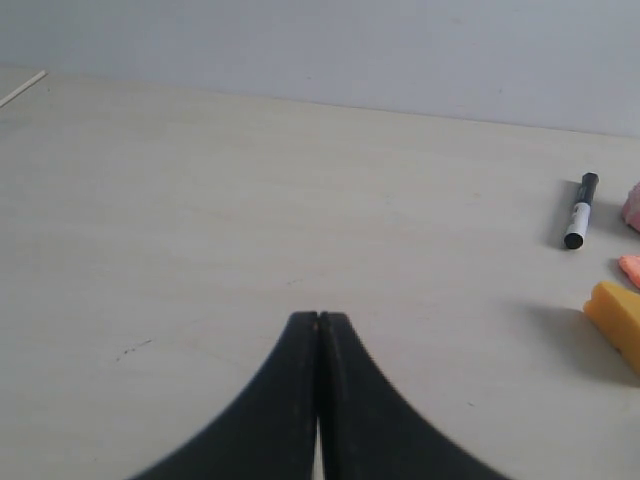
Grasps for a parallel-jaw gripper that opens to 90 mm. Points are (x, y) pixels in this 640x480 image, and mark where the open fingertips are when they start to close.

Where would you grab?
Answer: [[560, 204], [598, 217]]

